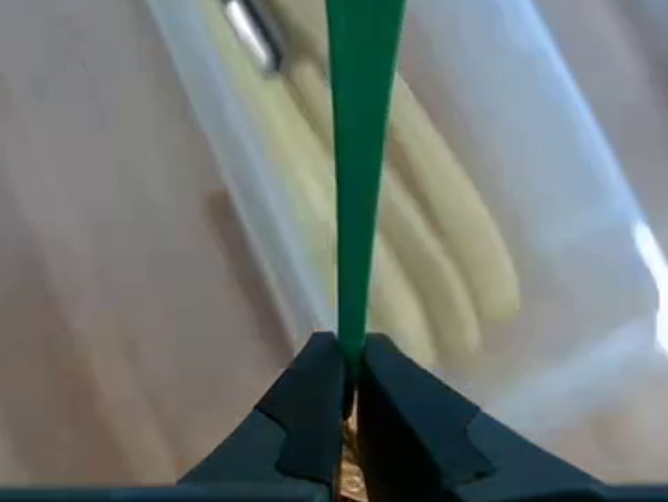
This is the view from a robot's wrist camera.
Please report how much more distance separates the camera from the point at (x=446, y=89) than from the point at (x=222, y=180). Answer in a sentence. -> Measured from the camera, the point at (x=446, y=89) sits behind the point at (x=222, y=180) by 3.6 centimetres.
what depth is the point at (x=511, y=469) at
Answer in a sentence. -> The depth at the point at (x=511, y=469) is 6.2 centimetres.
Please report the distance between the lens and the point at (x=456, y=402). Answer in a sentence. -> The point at (x=456, y=402) sits 7.8 centimetres from the camera.
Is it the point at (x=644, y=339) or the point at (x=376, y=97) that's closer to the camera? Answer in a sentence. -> Of the point at (x=644, y=339) and the point at (x=376, y=97), the one in front from the camera's view is the point at (x=376, y=97).
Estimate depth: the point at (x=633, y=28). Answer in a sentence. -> The estimated depth of the point at (x=633, y=28) from the camera is 28.8 centimetres.
